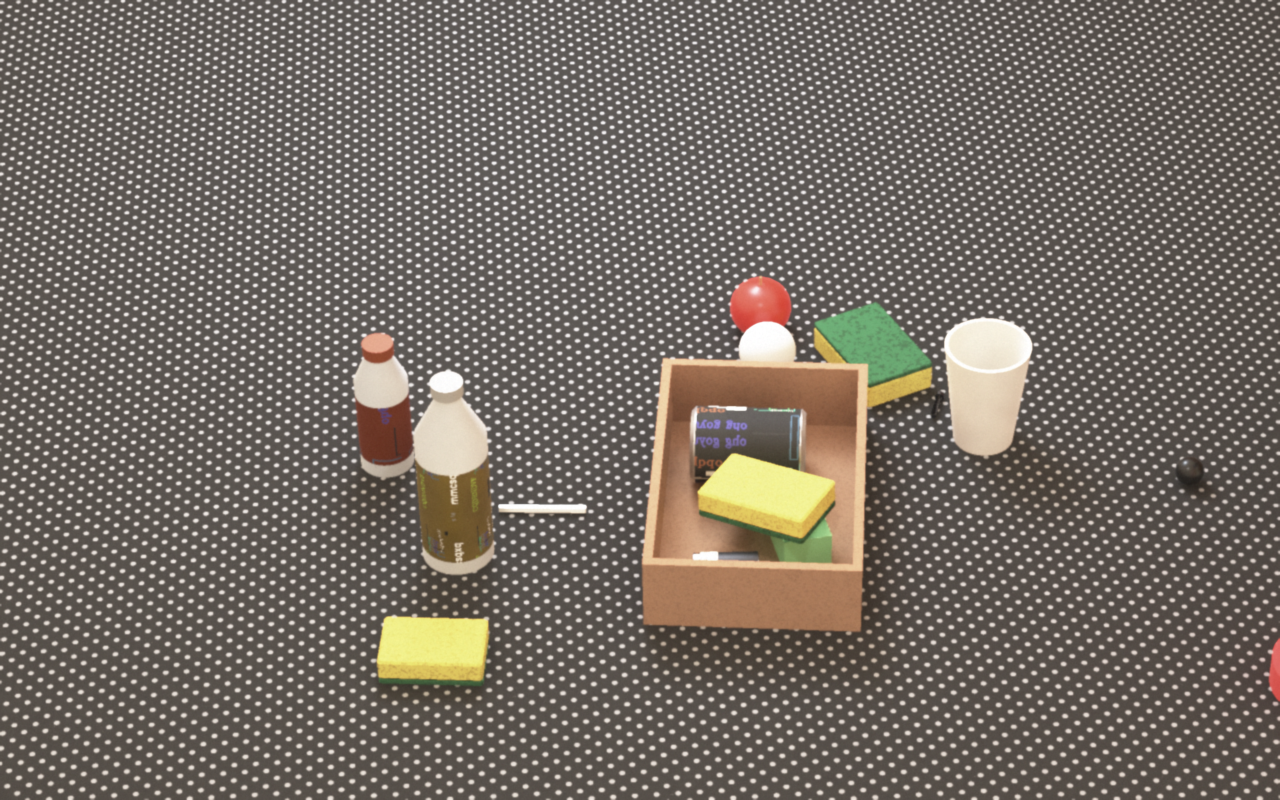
Question: Any idea how far the bottle at (453, 481) is from the spot at pixel (903, 359)? Answer in a sentence.
Answer: They're about 1.7 ft apart.

Question: What depth does the camera see the sponge at (433, 651) at? Tell me briefly.
Answer: Looks like 9.9 ft.

Question: The bottle at (453, 481) — depth? Tell me briefly.
Answer: Close to 10.0 ft.

Question: How much is the distance from the ball at (1189, 471) to the sponge at (433, 651)? Tell me briefly.
Answer: Estimated: 2.5 ft.

Question: how far away is the spot at pixel (738, 526) from the camera in this shot
Tell me briefly.
Answer: Depth: 10.2 ft.

Question: Work out how far the ball at (1189, 471) is from the camera's viewpoint. Answer in a sentence.
Answer: Its depth is about 10.5 ft.

